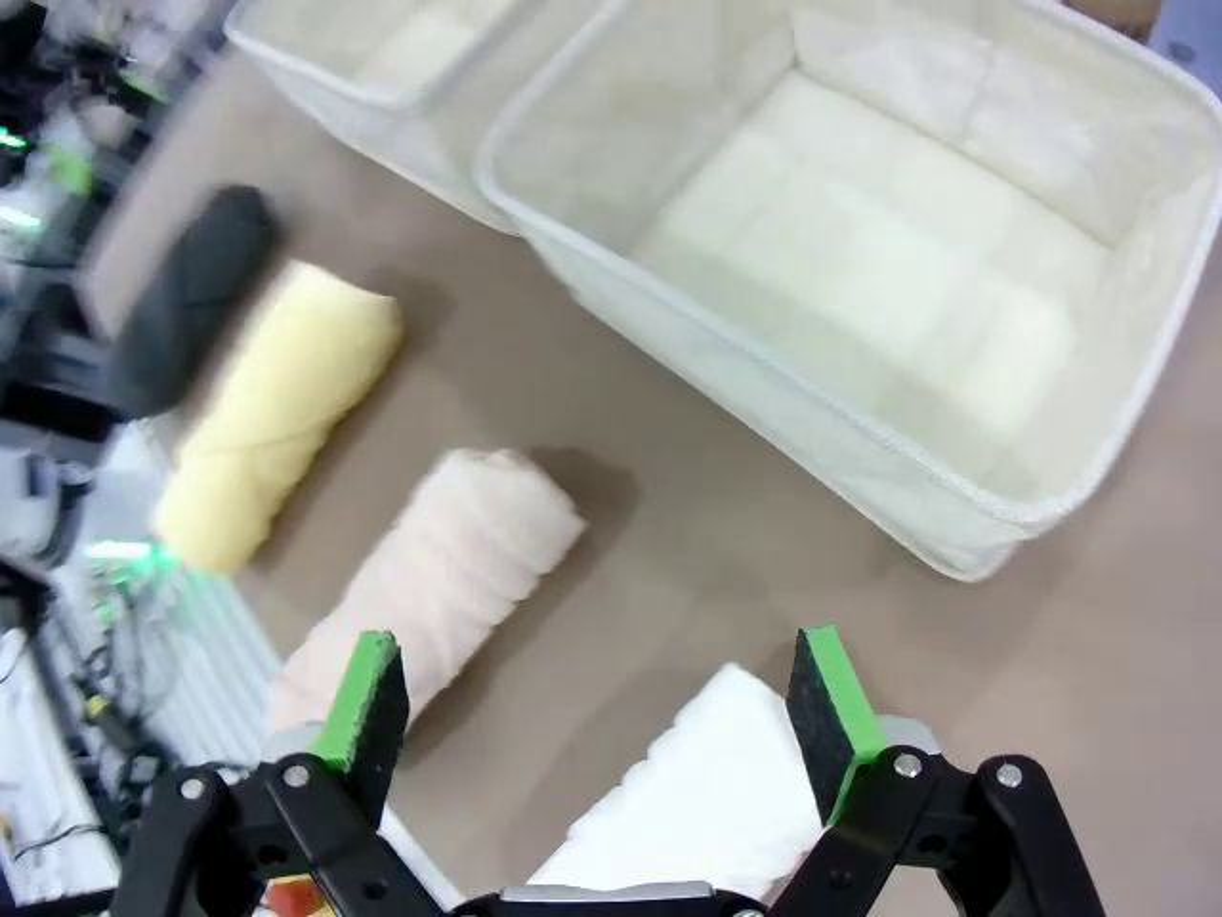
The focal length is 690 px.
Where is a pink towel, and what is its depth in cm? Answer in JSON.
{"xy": [485, 524], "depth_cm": 31.6}
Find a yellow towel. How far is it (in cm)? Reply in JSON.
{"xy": [325, 335], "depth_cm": 38.4}
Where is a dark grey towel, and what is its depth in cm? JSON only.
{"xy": [210, 268], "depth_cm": 45.5}
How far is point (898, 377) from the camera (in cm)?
32.4
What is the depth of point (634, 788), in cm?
27.3
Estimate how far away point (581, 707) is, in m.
0.351
